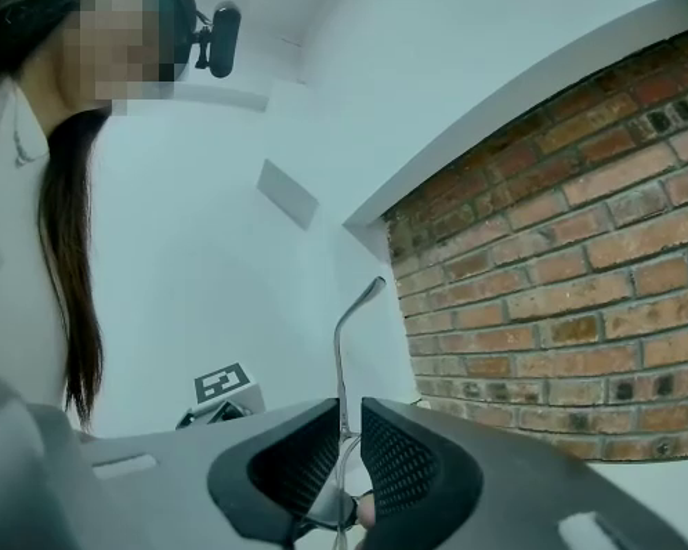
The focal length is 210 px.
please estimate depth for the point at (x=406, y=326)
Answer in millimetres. about 608 mm
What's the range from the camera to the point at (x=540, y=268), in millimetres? about 305 mm
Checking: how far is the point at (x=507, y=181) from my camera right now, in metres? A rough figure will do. about 0.36 m
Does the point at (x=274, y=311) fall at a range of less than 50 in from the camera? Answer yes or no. yes
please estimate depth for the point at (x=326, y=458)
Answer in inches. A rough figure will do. about 3 in
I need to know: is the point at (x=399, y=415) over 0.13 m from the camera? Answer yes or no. no
